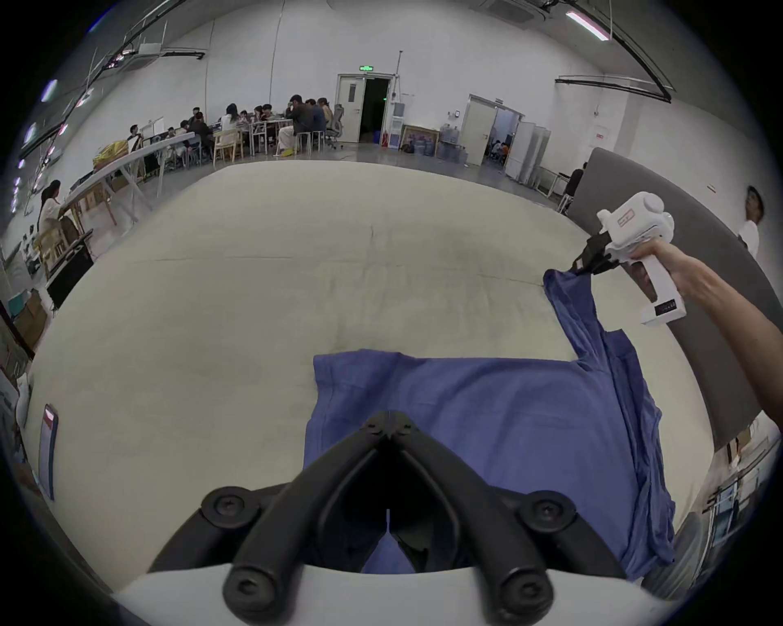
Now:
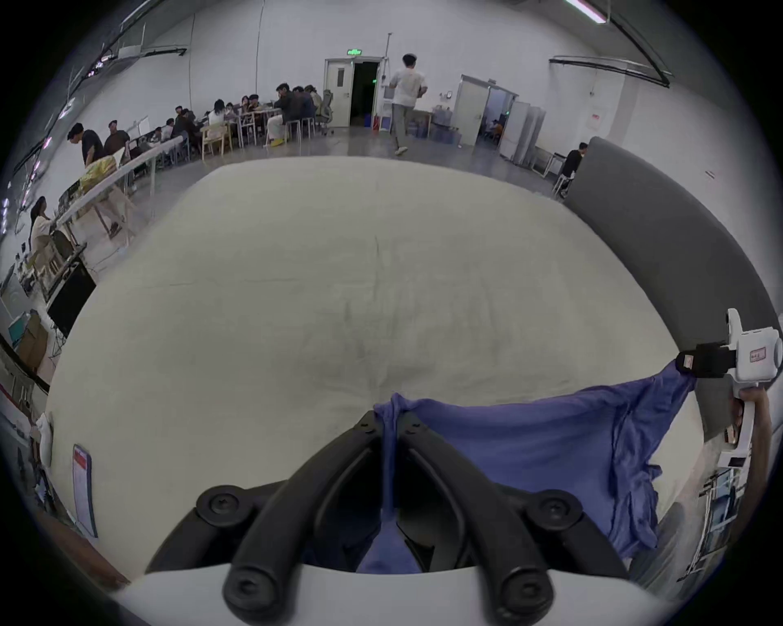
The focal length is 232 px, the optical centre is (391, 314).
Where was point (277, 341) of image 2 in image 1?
[258, 311]
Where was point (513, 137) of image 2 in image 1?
[519, 157]
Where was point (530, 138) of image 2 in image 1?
[535, 158]
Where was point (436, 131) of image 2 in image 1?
[443, 149]
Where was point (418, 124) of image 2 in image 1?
[426, 142]
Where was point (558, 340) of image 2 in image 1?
[562, 333]
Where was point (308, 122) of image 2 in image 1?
[319, 135]
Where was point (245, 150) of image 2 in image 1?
[255, 157]
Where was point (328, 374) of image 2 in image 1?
[305, 346]
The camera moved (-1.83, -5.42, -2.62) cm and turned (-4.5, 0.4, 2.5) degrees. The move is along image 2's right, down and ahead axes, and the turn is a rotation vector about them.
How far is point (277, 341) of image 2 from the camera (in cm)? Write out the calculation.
Match in image 1: (258, 311)
Lens distortion: too large to triangulate
Estimated depth ≈ 29.3 cm
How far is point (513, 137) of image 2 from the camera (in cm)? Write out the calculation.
Match in image 1: (519, 157)
Lens distortion: too large to triangulate
Estimated depth ≈ 455.2 cm
